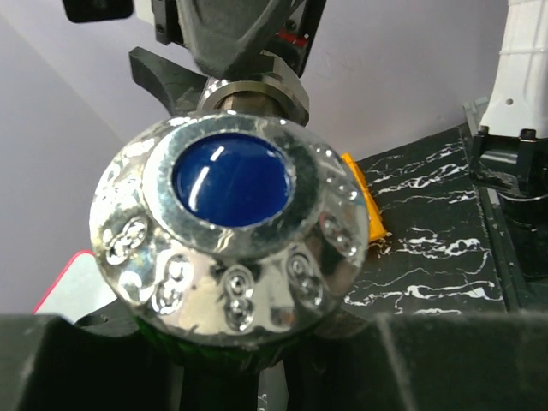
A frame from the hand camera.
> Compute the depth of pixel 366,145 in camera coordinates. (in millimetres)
Around 809 millimetres.
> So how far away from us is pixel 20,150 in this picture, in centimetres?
Approximately 71.1 centimetres.
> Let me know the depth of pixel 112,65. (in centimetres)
Its depth is about 78.4 centimetres.
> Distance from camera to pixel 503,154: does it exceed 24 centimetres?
Yep.
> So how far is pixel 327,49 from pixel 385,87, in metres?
It's about 0.133 metres.
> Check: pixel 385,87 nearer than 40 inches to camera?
Yep.
